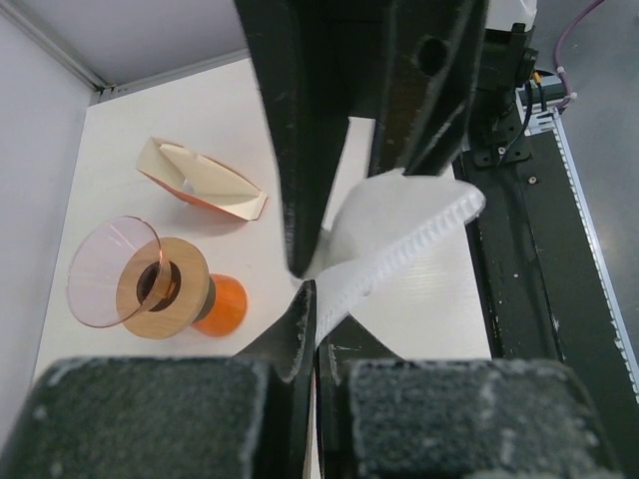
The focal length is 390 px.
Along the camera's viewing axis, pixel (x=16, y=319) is 25 in out.
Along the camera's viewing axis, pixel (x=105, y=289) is 17 in out.
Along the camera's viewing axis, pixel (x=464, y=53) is 4 in out.
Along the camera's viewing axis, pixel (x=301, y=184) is 5 in out.
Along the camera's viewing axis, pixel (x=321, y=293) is 5 in out.
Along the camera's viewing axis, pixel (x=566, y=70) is 21 in out.
